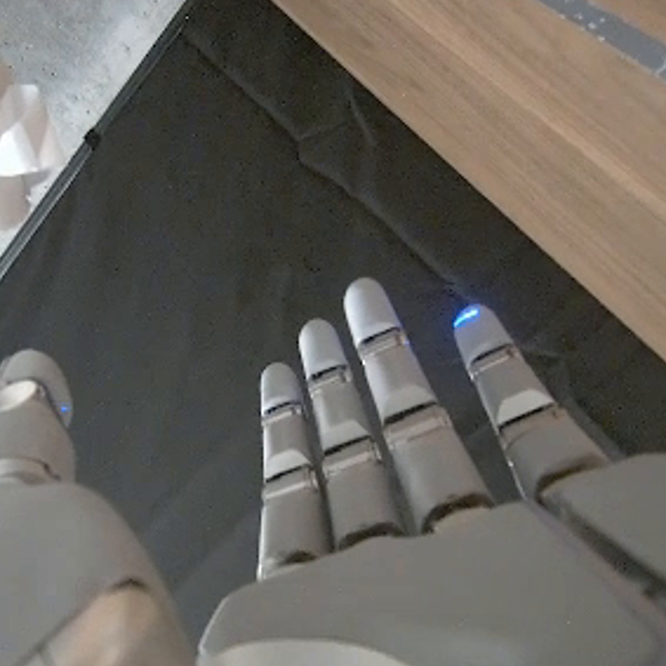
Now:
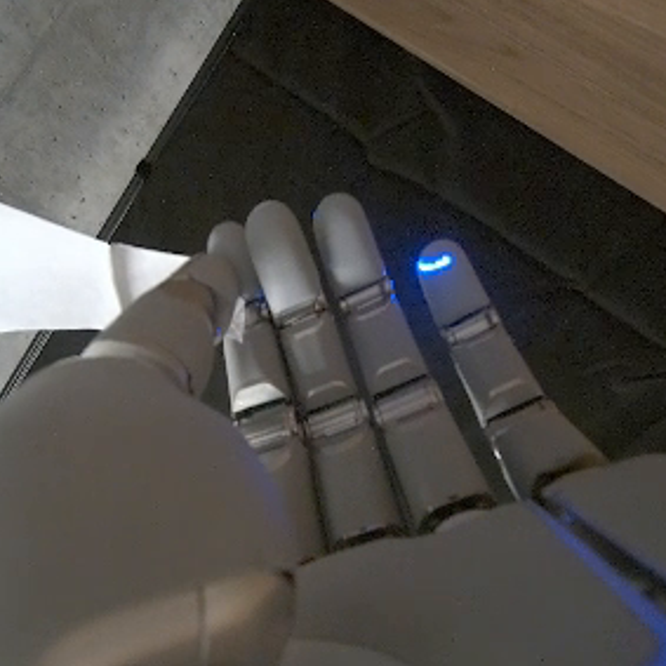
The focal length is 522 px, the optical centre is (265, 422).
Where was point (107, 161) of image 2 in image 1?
[55, 126]
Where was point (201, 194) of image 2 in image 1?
[147, 171]
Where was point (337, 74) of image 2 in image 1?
[278, 73]
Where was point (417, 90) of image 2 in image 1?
[346, 100]
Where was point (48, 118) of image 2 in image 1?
out of view
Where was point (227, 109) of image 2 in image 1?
[176, 91]
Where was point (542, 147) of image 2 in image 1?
[441, 166]
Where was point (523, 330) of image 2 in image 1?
[412, 323]
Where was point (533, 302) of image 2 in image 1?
[422, 300]
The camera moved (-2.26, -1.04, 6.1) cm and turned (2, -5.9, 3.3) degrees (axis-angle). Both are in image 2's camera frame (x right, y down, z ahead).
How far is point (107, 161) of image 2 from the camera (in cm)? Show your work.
Same point in image 1: (55, 126)
Lens distortion: small, but non-square pixels can throw off triangulation
Estimated depth ≈ 86.1 cm
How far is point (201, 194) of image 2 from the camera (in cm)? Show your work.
Same point in image 1: (147, 171)
Lens distortion: small, but non-square pixels can throw off triangulation
Estimated depth ≈ 73.0 cm
